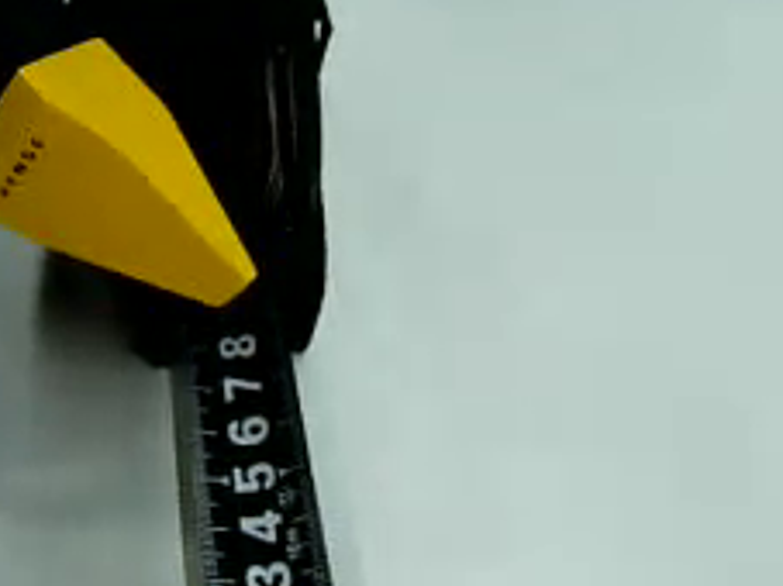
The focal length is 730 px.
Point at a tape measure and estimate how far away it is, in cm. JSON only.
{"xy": [260, 577], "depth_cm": 11.9}
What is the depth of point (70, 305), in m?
0.177
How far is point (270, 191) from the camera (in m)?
0.144
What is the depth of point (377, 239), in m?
0.184
